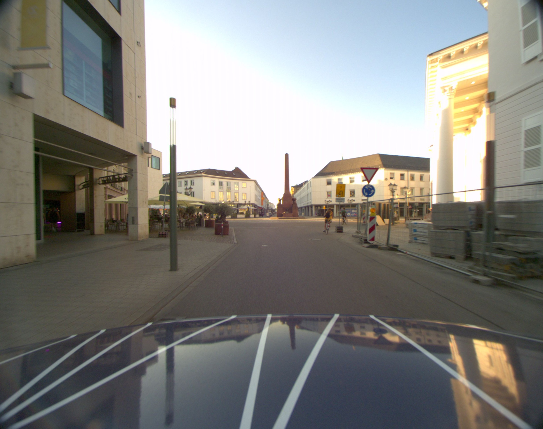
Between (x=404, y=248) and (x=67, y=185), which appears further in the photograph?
(x=67, y=185)

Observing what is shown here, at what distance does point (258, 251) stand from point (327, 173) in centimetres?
5432

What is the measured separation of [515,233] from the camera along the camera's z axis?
4757 mm

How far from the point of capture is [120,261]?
6384 mm

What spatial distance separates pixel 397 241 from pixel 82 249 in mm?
14398

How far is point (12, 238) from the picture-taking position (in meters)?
5.18

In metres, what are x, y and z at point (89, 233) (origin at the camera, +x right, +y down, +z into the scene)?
(-12.83, 1.35, 13.89)

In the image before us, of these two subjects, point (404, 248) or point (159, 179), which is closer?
point (404, 248)

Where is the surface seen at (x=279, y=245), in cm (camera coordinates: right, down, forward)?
(36, 148, 935)

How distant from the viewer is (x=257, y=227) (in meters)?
20.0

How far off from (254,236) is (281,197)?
22637mm

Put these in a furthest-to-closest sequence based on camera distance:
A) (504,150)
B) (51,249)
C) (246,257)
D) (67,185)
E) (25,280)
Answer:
(67,185)
(504,150)
(51,249)
(246,257)
(25,280)

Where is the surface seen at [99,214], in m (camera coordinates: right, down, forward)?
(-10.71, -0.01, 12.28)

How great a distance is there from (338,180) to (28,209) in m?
57.5

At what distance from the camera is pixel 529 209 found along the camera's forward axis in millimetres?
4509

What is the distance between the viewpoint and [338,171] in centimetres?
5766

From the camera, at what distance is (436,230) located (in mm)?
6311

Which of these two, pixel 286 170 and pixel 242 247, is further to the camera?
pixel 286 170

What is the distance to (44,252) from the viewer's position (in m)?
7.33

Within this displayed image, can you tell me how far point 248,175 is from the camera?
74.0m

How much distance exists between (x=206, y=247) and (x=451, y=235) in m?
8.98

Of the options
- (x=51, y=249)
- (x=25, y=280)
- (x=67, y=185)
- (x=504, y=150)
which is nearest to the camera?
(x=25, y=280)

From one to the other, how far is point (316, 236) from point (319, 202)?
158 ft
